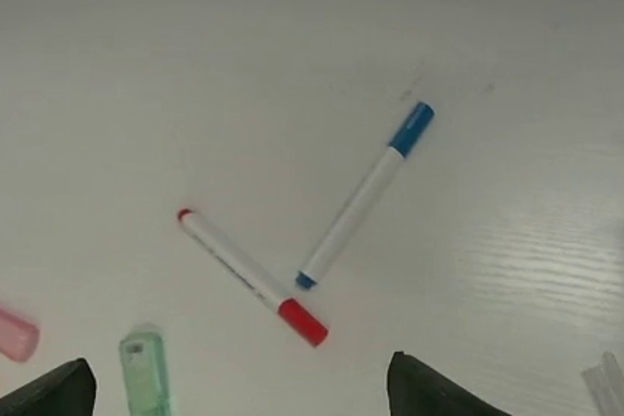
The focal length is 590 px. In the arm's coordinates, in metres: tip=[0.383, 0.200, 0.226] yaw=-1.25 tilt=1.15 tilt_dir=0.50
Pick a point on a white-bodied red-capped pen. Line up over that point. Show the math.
White-bodied red-capped pen: at (259, 282)
Where the gripper would land: (382, 406)
Gap right in the image: about -0.069 m
Gap up in the image: about 0.076 m
Image right, in the arm's axes = (cos(yaw), sin(yaw)) = (cos(-1.25), sin(-1.25)) = (0.315, -0.949)
Image up, in the arm's axes = (-sin(yaw), cos(yaw)) = (0.949, 0.315)
Move = gap right * image right + gap up * image up = -0.069 * (0.315, -0.949) + 0.076 * (0.949, 0.315) = (0.050, 0.089) m
Target = tip + move = (0.383, 0.200) + (0.050, 0.089) = (0.433, 0.289) m
Length of the move = sqrt(0.050^2 + 0.089^2) = 0.102 m
Lined up to begin with (within 0.02 m)? 0.102 >= 0.02, so no
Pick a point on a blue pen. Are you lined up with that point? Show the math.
Blue pen: at (379, 178)
Where the gripper would land: (382, 406)
Gap right in the image: about 0.007 m
Gap up in the image: about 0.127 m
Image right, in the arm's axes = (cos(yaw), sin(yaw)) = (cos(-1.25), sin(-1.25)) = (0.315, -0.949)
Image up, in the arm's axes = (-sin(yaw), cos(yaw)) = (0.949, 0.315)
Move = gap right * image right + gap up * image up = 0.007 * (0.315, -0.949) + 0.127 * (0.949, 0.315) = (0.123, 0.033) m
Target = tip + move = (0.383, 0.200) + (0.123, 0.033) = (0.506, 0.233) m
Length of the move = sqrt(0.123^2 + 0.033^2) = 0.127 m
Lined up (within 0.02 m)? 0.127 >= 0.02, so no
